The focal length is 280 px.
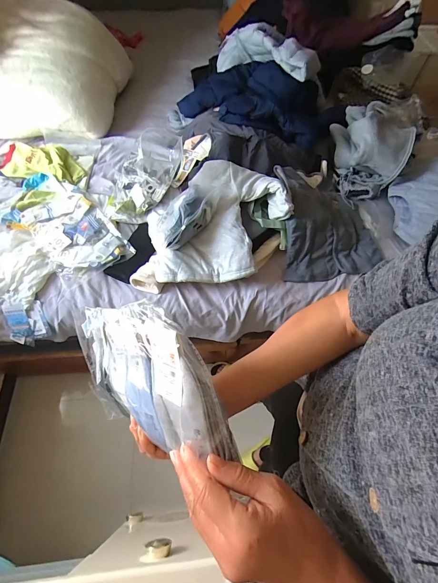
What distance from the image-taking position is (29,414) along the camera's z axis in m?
1.325

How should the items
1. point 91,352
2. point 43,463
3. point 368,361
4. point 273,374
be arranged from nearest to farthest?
point 368,361, point 273,374, point 91,352, point 43,463

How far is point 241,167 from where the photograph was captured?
0.923 meters

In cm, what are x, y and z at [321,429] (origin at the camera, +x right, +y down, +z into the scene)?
(10.5, 14.2, 29.1)

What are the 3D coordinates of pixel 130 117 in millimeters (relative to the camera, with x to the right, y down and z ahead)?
(-445, -876, 1425)

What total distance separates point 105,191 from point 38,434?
1.161 meters

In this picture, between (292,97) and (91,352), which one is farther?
(292,97)

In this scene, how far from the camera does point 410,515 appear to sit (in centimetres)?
17.6

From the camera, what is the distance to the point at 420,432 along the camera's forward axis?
0.177 metres

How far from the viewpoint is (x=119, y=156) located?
1165 mm

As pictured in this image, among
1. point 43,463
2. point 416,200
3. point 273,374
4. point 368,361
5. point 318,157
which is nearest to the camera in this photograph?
point 368,361

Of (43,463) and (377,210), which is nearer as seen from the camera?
(377,210)

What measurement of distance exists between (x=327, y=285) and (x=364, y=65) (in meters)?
1.207

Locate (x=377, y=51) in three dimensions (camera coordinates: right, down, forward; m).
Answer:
(0.762, -1.158, 1.362)

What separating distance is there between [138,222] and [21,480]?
1207 millimetres

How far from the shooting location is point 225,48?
1.226 metres

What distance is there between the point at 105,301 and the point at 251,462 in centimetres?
84.8

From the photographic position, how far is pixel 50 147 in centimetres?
110.7

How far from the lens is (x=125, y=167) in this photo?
2.911ft

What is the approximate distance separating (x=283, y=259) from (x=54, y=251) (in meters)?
0.730

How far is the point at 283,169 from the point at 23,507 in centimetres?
167.1

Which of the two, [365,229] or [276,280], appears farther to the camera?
[365,229]

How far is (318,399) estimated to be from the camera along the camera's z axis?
333 millimetres
